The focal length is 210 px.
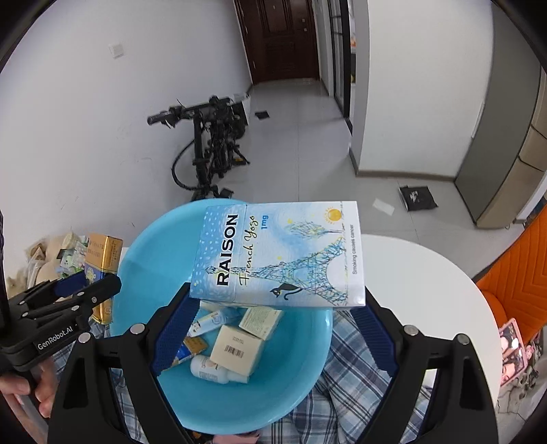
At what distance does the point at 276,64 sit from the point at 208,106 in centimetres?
272.6

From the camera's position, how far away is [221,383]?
0.710 ft

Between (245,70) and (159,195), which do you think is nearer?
(159,195)

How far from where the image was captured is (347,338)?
0.818ft

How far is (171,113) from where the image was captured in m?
0.605

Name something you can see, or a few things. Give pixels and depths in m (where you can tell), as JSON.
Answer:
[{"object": "round white table", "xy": [427, 273], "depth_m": 0.305}, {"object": "orange chair", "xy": [520, 273]}, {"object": "basin", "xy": [239, 403], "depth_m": 0.178}, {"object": "pale blue RAISON box", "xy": [280, 253], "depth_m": 0.098}, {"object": "small white bottle", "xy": [212, 369], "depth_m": 0.223}]

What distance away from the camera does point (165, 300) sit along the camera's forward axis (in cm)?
30.2

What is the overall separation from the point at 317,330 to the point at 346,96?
7.695ft

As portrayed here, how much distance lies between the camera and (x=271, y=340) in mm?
254

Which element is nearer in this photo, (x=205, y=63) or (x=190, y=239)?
(x=190, y=239)

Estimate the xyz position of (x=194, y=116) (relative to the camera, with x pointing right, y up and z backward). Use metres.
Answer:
(-0.308, 0.454, -0.717)

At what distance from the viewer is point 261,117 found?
2.117 m

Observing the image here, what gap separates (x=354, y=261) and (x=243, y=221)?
5.9 cm

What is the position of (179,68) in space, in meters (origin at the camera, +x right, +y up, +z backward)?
(-0.640, 1.116, -1.036)

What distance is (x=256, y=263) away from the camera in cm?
9.9

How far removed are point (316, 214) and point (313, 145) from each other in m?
1.754

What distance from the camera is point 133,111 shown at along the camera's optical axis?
0.761 m

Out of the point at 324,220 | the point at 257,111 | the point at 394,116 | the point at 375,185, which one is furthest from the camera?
the point at 257,111
